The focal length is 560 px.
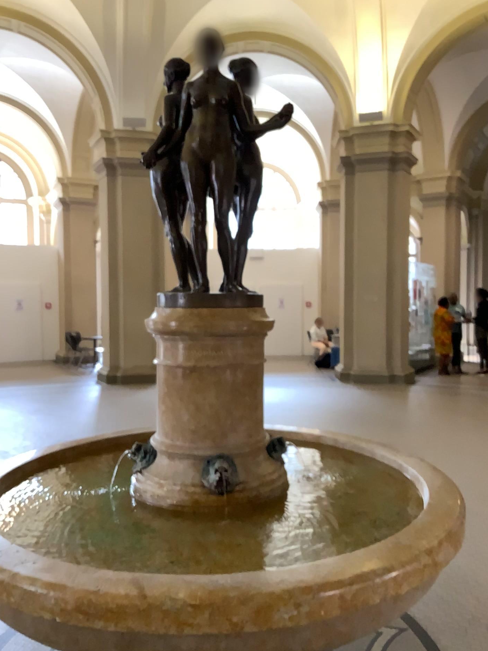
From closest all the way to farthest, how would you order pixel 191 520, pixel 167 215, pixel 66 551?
pixel 66 551 → pixel 191 520 → pixel 167 215

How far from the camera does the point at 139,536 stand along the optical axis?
208 cm

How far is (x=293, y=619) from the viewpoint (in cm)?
142

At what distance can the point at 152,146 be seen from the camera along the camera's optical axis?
2172 mm

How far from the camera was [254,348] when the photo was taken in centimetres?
219

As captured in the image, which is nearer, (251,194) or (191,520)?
(191,520)

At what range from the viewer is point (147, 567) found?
6.09 ft

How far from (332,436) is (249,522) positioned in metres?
0.96

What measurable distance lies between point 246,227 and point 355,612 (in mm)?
1472

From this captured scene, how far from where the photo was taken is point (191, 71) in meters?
2.27

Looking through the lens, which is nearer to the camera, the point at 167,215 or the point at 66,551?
the point at 66,551

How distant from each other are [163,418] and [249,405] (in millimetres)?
341

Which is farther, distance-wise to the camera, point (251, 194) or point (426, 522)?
point (251, 194)

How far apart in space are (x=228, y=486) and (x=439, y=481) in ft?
2.70

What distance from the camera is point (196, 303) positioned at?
214 cm

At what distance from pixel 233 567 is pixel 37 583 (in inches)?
28.7

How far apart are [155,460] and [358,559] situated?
3.14ft

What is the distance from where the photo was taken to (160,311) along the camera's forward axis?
84.6 inches

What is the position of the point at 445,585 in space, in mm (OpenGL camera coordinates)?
(1063, -1377, -2964)

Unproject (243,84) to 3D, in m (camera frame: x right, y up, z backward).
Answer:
(0.00, 1.02, -2.36)

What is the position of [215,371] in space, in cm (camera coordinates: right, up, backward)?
(-11, -18, -213)

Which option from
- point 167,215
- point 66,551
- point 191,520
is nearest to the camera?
point 66,551

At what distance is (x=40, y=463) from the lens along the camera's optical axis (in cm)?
259
